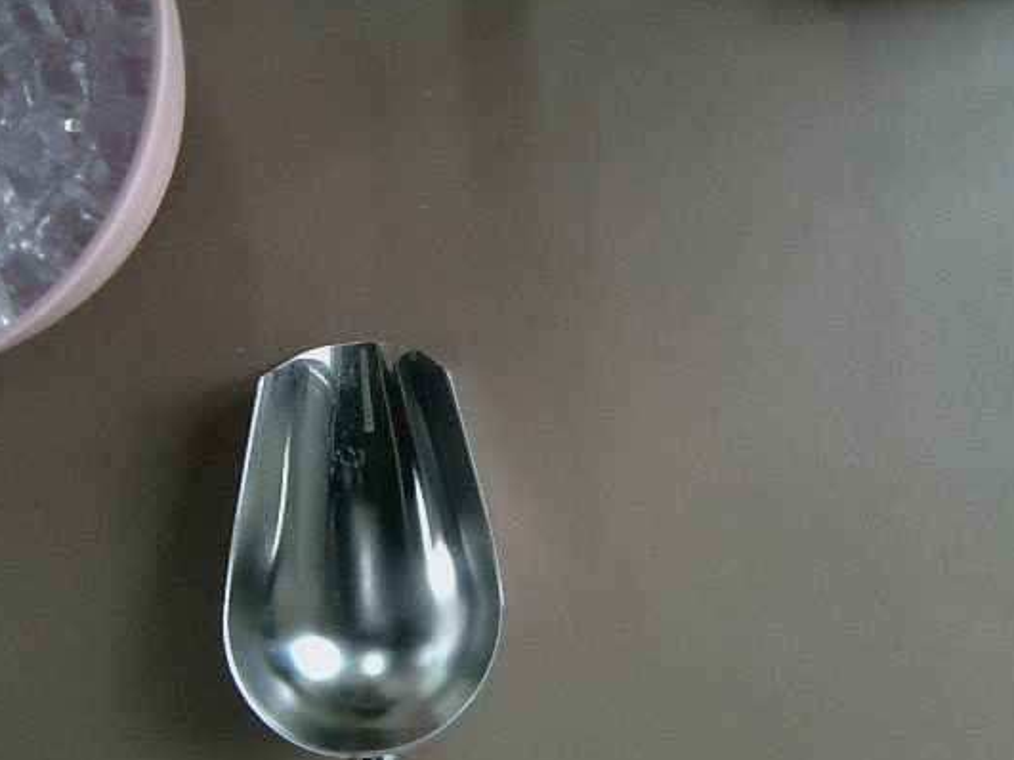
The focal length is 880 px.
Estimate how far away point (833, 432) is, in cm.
35.8
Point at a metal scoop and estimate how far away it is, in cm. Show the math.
Location: (361, 594)
Opposite edges: (226, 600), (497, 635)
Apparent span = √((497 - 226)² + (635 - 600)²) = 273 px
True span ≈ 9.8 cm
Depth = focal length · true span / apparent span = 880 · 9.8 / 273 = 31.6 cm
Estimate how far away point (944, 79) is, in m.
0.348
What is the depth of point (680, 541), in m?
0.358
